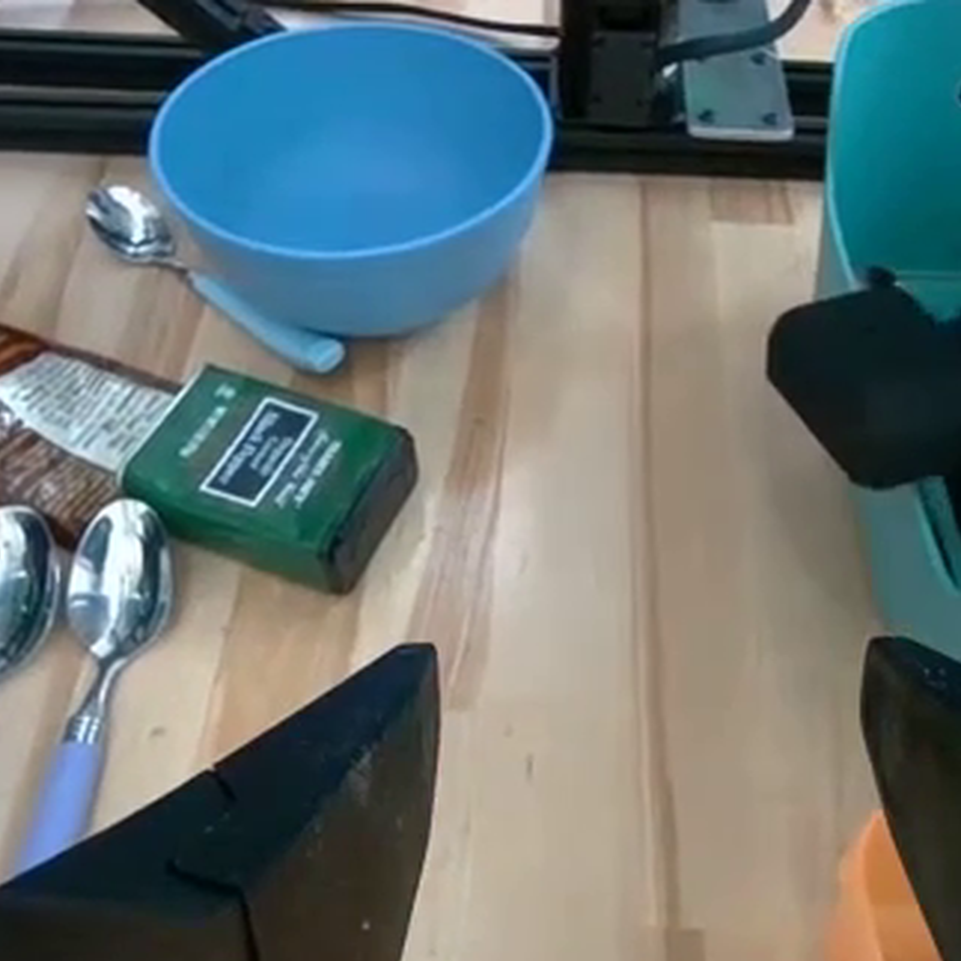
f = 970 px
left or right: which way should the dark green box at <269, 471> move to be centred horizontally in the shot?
right
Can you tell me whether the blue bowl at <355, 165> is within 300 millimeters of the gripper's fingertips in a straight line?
no
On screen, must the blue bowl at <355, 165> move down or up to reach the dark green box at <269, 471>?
down
